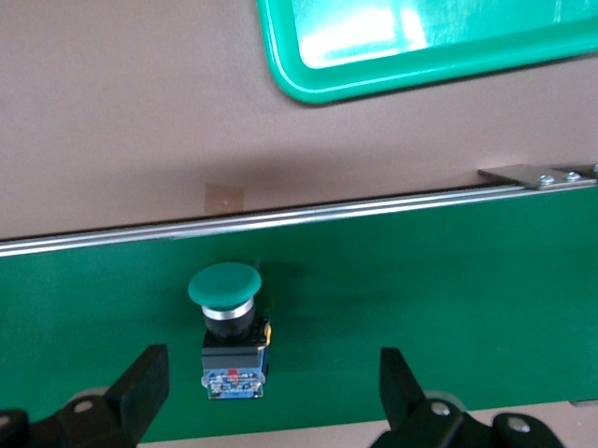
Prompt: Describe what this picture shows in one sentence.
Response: A push button with a green cap lies on a green conveyor-like surface between two black gripper fingers, with a metal rail and part of a green tray on a tan surface beyond it.

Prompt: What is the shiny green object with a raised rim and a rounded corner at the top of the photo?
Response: A green tray

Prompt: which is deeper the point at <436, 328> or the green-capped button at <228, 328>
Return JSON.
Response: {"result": "point at <436, 328>"}

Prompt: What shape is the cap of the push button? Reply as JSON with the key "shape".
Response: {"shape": "round"}

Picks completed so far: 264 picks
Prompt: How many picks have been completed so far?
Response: 264 picks

